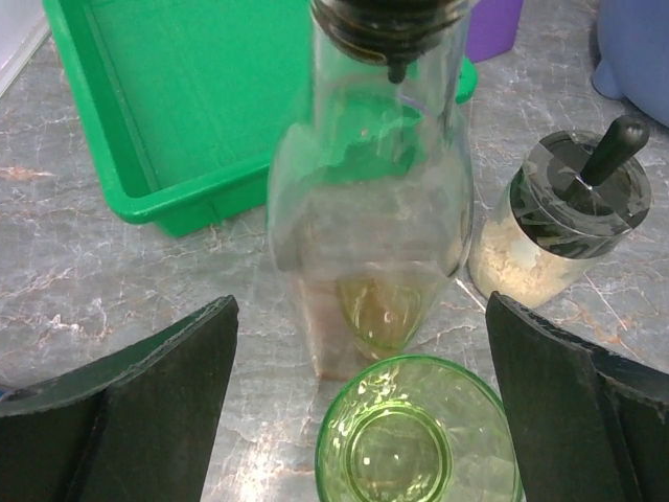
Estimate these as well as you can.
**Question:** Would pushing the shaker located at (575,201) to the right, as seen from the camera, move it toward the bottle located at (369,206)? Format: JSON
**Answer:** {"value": "no"}

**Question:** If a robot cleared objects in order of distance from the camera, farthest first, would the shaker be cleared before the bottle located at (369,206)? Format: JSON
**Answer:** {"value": "yes"}

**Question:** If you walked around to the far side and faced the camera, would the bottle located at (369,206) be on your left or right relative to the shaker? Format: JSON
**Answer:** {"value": "right"}

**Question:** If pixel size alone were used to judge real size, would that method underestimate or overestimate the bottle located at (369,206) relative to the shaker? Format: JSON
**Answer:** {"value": "overestimate"}

